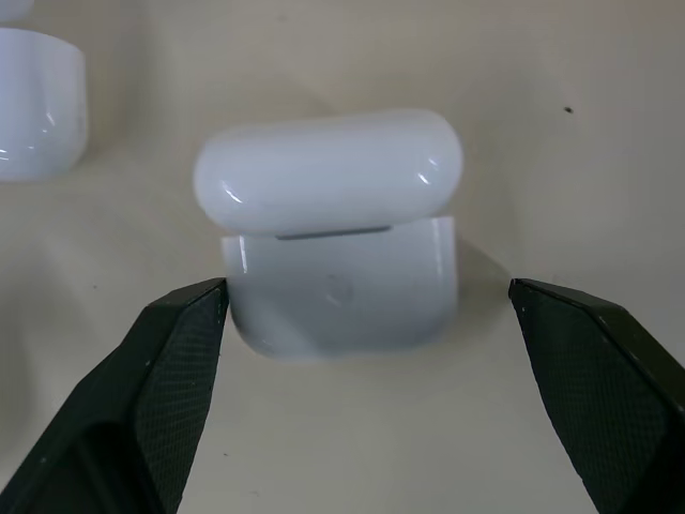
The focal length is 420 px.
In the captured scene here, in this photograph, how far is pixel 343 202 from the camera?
0.262 feet

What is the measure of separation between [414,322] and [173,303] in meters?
0.049

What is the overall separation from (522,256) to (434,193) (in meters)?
0.038

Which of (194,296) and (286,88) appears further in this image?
(286,88)

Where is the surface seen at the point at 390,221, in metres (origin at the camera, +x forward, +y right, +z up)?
(0.084, 0.010, 0.007)

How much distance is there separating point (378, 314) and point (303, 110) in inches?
2.11

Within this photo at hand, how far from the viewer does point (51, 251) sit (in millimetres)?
119

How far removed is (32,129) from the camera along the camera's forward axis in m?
0.099

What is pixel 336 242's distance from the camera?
0.088m

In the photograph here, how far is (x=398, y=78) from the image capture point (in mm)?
102

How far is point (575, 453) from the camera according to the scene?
0.075 m

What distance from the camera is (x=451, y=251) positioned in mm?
93

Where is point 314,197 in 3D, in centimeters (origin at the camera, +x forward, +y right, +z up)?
(8.0, -0.5, 1.1)

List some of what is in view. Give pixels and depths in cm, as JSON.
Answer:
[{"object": "white case", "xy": [340, 235], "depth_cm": 8.8}]

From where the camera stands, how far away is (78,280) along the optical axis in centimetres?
11.9
